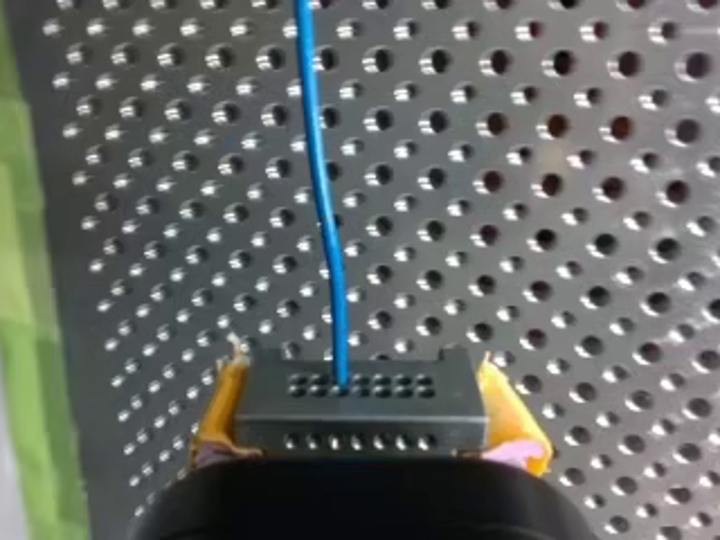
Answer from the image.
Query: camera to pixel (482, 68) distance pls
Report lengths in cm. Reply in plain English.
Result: The camera is separated from pixel (482, 68) by 23.0cm.
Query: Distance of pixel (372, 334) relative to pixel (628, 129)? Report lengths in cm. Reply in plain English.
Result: Measured in 3D, the distance from pixel (628, 129) to pixel (372, 334) is 12.2cm.
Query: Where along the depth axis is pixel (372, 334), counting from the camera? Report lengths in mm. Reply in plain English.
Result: From where the picture was taken, pixel (372, 334) is about 279mm away.
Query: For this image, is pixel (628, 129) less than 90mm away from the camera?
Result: nope
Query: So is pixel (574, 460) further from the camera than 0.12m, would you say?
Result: yep
